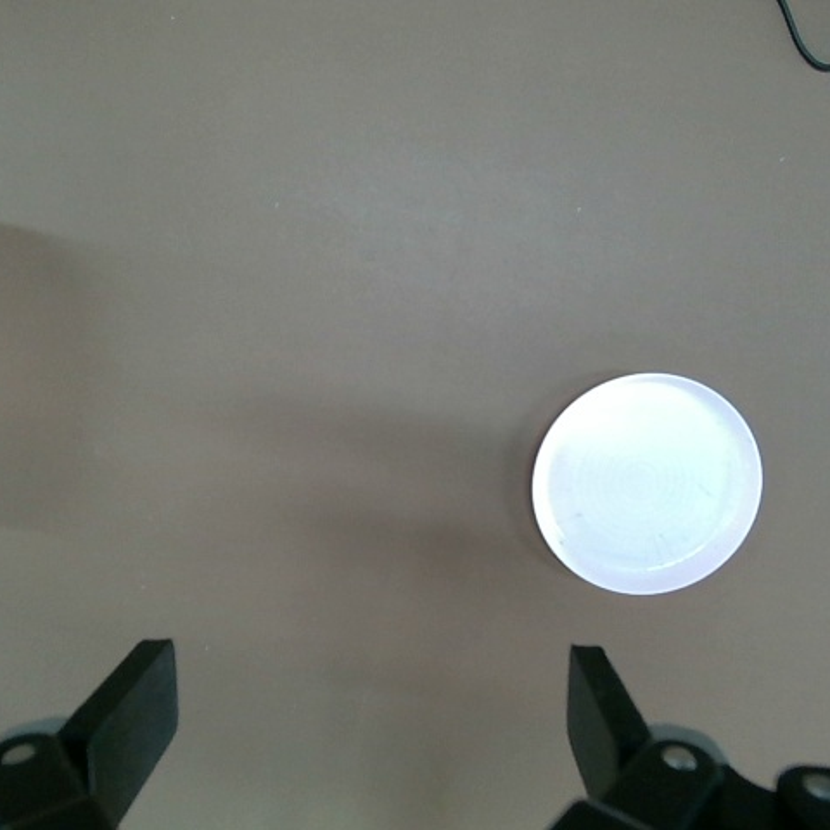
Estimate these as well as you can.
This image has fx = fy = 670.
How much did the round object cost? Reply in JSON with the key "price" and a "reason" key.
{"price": null, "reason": "The photo can't show what it cost."}
The white plate at pixel [647, 483] right of the gripper? Write 1 for yes and 0 for no.
1
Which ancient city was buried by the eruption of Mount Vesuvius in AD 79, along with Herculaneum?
Pompeii
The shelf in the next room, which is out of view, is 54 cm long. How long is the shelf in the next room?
54 cm
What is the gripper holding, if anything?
Nothing; it's empty.
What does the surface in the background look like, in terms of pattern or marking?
It is a mostly plain grey-brown surface with soft shadows and a few tiny pale specks.
